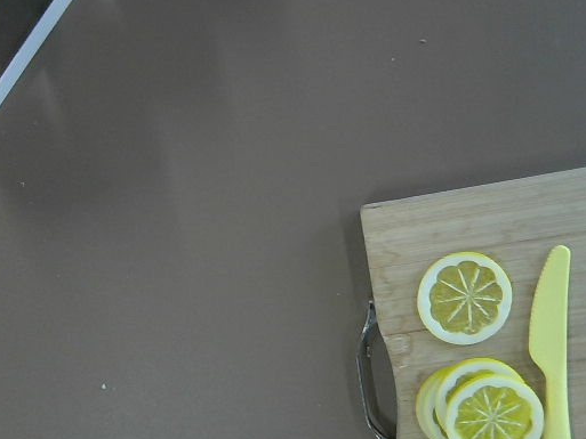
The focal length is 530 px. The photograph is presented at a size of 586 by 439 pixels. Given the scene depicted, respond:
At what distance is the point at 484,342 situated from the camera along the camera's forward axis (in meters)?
0.32

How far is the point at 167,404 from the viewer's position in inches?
14.27

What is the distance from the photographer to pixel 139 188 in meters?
0.35

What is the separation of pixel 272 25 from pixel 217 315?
0.626ft

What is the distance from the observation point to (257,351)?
0.35m

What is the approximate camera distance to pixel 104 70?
352mm

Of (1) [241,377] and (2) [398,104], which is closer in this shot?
(2) [398,104]

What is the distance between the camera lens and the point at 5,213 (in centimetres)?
36.8

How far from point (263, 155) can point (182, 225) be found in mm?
71

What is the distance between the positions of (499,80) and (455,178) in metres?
0.07

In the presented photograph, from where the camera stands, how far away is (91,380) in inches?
14.48

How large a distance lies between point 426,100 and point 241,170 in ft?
0.41

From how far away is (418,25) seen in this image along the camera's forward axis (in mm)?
326

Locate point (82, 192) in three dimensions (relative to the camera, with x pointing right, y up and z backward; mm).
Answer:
(-139, 18, -360)

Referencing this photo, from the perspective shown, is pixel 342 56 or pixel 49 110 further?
pixel 49 110

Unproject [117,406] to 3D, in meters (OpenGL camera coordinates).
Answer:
(-0.119, -0.127, -0.367)

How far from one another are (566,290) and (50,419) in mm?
348

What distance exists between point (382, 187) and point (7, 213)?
251 mm

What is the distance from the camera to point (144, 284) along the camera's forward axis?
1.177ft

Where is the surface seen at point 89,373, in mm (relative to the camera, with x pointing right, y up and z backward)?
(-138, -105, -368)

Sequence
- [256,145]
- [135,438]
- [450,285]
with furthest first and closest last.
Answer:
[135,438] → [256,145] → [450,285]

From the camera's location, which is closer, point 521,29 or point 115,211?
point 521,29

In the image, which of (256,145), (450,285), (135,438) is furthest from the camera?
(135,438)
